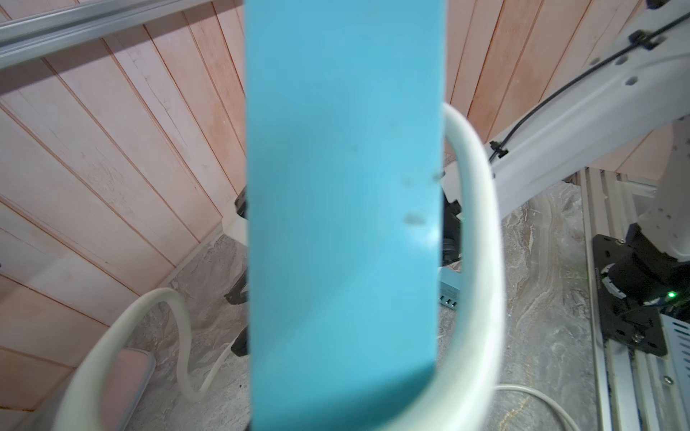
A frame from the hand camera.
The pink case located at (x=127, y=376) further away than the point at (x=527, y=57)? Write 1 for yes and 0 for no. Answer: 0
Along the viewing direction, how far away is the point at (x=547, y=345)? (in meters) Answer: 0.364 m
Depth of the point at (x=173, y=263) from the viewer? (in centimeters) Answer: 50.4 cm
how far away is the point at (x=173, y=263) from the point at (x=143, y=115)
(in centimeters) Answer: 27.0 cm
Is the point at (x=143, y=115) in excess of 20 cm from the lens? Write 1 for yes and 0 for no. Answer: 1
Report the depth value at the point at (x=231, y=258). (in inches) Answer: 20.1 in
